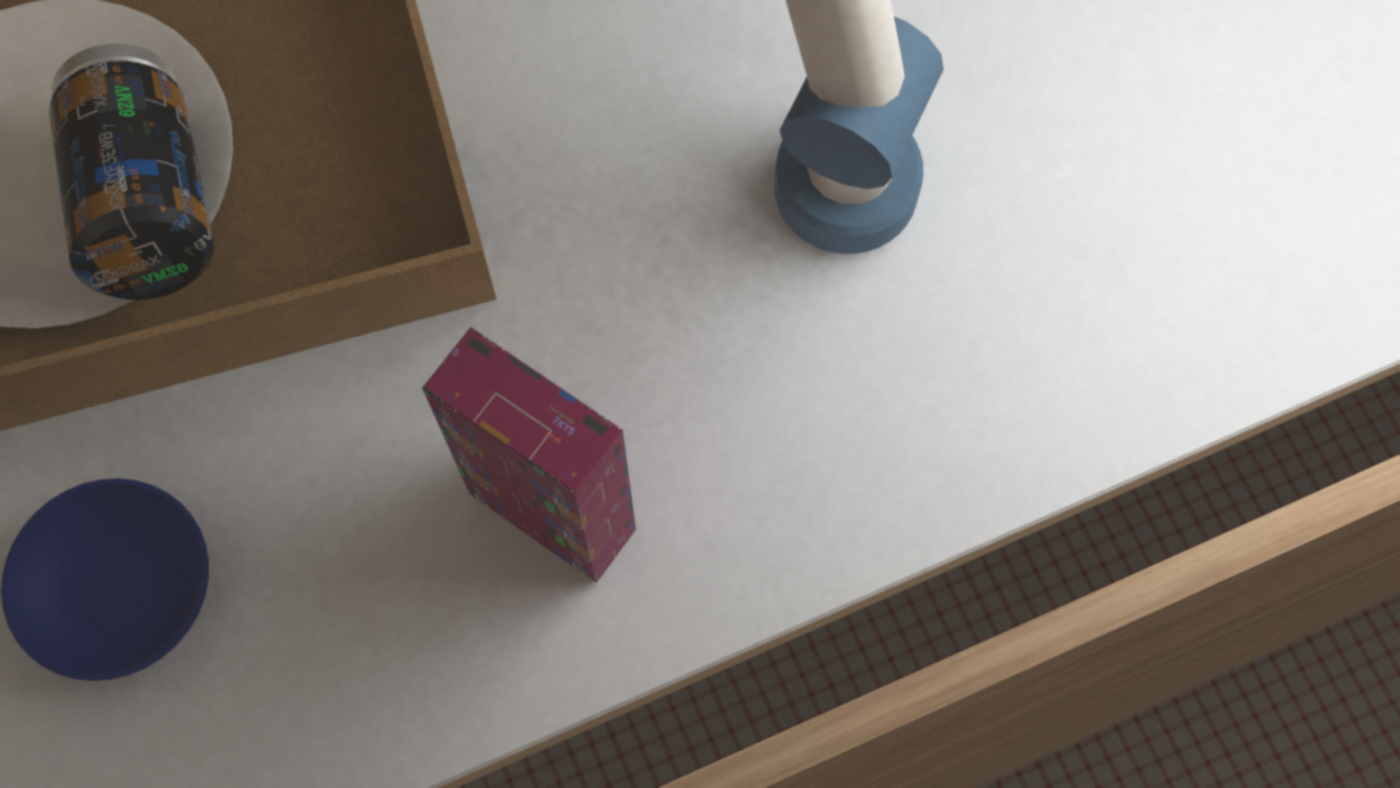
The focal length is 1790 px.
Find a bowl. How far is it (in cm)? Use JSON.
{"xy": [105, 579], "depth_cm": 102.1}
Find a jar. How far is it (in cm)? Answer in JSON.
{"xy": [128, 174], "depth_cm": 98.9}
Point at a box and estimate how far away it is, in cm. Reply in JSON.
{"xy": [534, 453], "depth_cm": 85.0}
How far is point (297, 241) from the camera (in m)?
1.090
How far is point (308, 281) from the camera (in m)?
1.082
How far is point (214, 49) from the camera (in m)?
1.133
